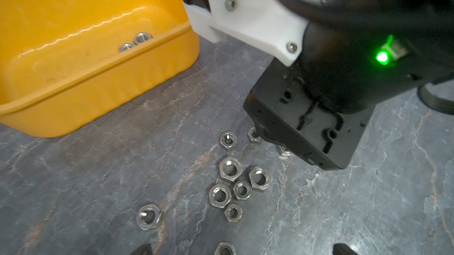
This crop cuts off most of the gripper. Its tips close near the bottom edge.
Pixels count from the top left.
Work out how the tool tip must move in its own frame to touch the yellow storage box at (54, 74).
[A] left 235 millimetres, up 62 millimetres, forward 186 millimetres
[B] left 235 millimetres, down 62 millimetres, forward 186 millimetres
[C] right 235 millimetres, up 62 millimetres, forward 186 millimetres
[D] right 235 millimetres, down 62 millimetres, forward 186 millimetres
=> A
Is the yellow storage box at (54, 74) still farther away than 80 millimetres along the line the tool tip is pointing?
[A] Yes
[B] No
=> A
